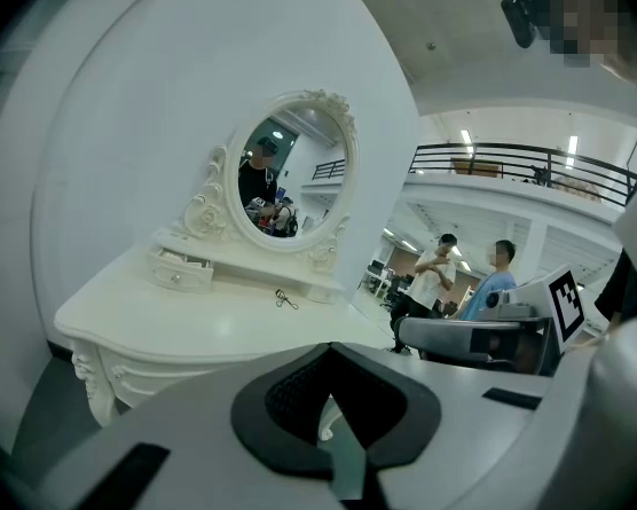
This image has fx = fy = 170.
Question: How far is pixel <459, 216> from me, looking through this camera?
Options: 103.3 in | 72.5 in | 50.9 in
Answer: 103.3 in

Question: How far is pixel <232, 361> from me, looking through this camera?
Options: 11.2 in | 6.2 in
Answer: 11.2 in

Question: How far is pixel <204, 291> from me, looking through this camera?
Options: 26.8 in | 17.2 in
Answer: 17.2 in

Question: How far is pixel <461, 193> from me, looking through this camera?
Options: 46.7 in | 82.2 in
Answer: 82.2 in

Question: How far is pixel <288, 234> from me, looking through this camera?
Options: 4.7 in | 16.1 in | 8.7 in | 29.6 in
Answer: 29.6 in

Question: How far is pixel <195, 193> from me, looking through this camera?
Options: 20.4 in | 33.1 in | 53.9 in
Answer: 20.4 in

